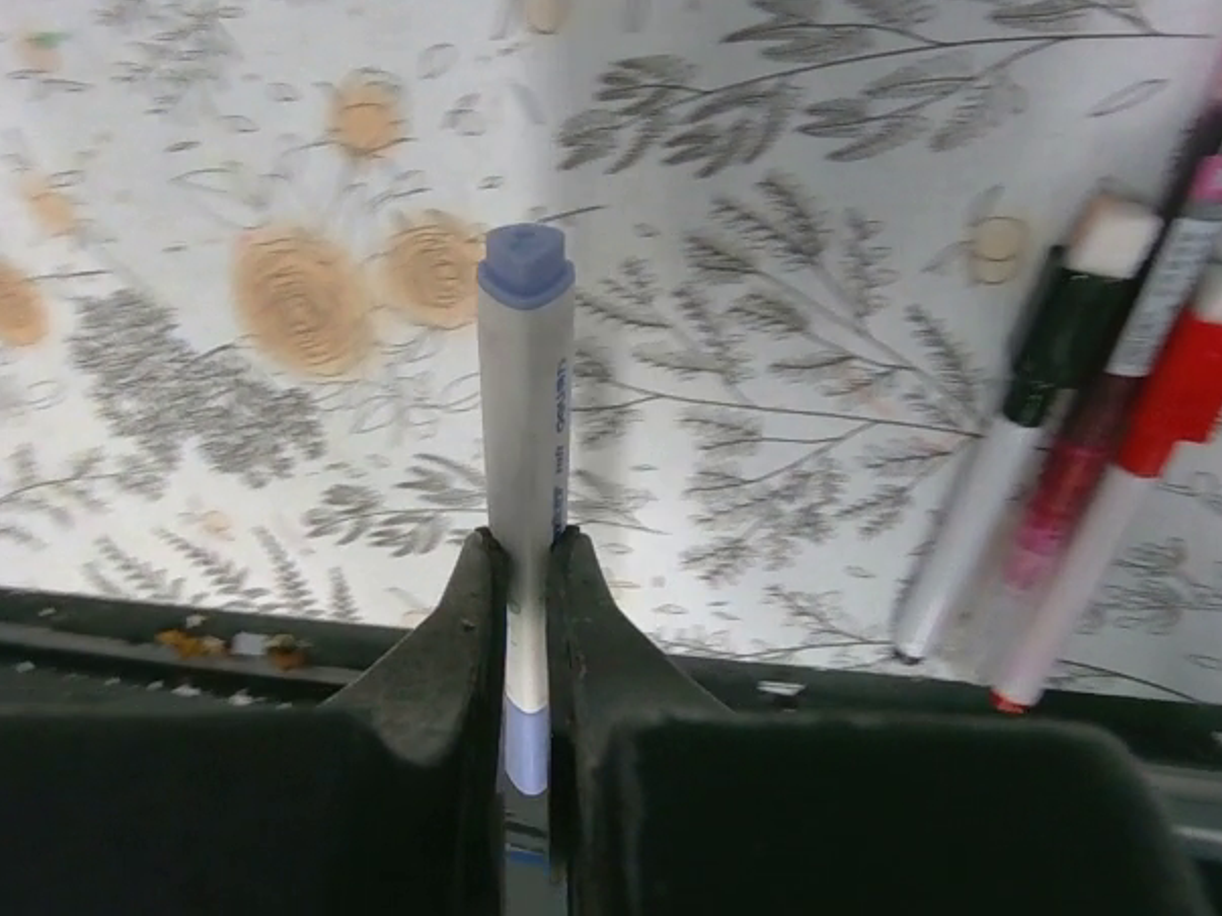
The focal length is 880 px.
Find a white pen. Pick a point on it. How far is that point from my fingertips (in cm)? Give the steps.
Where the fingertips would meet: at (530, 547), depth ~ 14.9 cm
White pen: at (523, 268), depth ~ 10.7 cm
Ahead = object depth - fingertip depth = 10.7 - 14.9 = -4.2 cm
Right of the fingertips ~ -0.1 cm
Down from the fingertips ~ -3.9 cm
Total distance = sqrt(ahead**2 + right**2 + down**2) = sqrt((-4.2)**2 + (-0.1)**2 + (-3.9)**2) = 5.7 cm
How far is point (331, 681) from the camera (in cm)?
32.6
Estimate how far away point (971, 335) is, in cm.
17.7
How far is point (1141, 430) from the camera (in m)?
0.165
